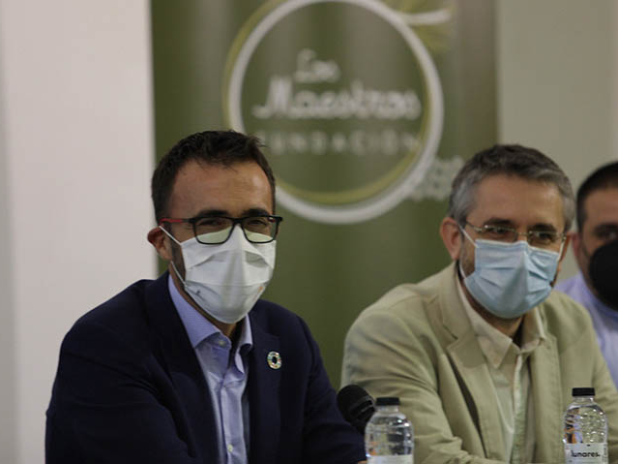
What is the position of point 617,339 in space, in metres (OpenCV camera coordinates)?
(1.14, 0.40, 7.00)

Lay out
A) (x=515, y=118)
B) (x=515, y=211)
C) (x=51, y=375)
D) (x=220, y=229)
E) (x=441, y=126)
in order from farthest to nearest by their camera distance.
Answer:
(x=515, y=118)
(x=441, y=126)
(x=51, y=375)
(x=515, y=211)
(x=220, y=229)

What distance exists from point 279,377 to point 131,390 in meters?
0.68

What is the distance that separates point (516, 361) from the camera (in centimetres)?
567

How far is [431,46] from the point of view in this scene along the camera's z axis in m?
9.08

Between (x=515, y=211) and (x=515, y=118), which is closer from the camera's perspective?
(x=515, y=211)

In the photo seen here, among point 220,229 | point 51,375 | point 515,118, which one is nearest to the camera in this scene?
point 220,229

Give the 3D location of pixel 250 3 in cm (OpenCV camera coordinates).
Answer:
(-26, -102, 854)

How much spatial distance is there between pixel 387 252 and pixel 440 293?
3.25 meters

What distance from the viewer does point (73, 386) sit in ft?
14.3

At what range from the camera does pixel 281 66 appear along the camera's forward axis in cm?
860

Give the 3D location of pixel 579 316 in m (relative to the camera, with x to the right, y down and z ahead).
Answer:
(0.88, 0.27, 6.19)

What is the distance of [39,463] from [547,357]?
105 inches

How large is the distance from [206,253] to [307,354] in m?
0.50

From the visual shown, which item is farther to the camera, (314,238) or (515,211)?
(314,238)

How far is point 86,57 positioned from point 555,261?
295 centimetres

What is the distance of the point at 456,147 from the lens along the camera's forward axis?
9209 mm

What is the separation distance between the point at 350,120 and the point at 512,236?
3.27 m

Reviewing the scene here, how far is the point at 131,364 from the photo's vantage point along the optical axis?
14.3ft

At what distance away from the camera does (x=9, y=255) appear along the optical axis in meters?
7.49

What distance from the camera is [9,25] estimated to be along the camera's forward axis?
7539 millimetres

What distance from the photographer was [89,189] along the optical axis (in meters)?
7.89
